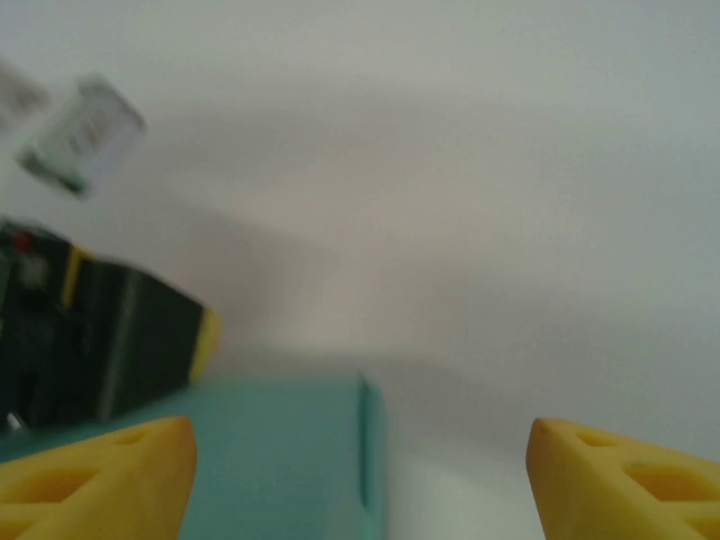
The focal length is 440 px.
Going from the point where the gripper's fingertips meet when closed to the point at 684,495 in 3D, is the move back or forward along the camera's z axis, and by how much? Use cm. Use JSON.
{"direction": "back", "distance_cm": 2.4}

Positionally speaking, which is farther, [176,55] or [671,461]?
[176,55]

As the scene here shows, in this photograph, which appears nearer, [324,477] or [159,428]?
[159,428]

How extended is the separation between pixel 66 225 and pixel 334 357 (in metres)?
0.223

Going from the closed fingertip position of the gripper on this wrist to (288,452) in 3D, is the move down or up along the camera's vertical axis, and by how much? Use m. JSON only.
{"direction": "down", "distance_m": 0.054}

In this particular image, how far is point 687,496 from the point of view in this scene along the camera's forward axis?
2.73 inches

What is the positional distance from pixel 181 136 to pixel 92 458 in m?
0.309

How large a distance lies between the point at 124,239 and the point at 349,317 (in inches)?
6.68

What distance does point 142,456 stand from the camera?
7.2 cm

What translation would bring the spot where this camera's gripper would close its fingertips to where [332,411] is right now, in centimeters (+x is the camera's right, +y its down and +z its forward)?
(-1.6, 3.6, 12.9)

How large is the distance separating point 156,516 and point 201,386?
17.0cm

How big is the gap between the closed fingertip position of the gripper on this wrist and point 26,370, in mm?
129

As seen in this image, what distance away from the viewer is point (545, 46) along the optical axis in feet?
1.047

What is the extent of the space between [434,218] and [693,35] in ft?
0.752

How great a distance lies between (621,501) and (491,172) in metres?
0.240

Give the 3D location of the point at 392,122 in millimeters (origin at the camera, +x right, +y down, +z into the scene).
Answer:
(21, -104, 309)

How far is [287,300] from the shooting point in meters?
0.259

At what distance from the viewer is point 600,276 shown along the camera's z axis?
23.8cm

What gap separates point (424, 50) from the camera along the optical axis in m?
0.336

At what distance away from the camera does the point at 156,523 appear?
7.7 cm

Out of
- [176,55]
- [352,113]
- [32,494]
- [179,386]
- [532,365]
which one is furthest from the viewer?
[176,55]

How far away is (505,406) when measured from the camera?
0.217m

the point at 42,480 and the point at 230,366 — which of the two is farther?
the point at 230,366

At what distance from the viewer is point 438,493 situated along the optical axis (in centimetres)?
20.4

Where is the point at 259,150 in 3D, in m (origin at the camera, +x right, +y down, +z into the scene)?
(-0.074, -0.086, 0.316)

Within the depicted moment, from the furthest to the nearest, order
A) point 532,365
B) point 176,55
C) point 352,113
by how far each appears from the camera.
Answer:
point 176,55
point 352,113
point 532,365

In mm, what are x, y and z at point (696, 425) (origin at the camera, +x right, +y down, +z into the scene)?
(155, 72, 201)
